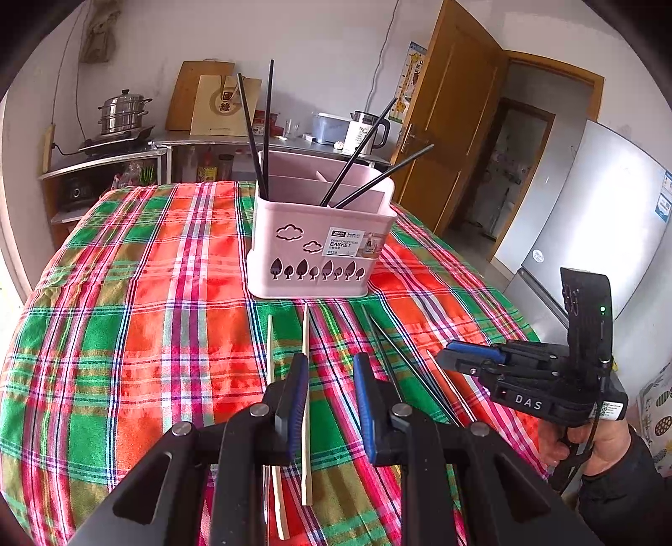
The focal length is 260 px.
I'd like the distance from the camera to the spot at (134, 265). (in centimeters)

25.0 cm

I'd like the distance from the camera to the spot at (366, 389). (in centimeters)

9.1 cm

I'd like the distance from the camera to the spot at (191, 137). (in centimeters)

87.4 cm

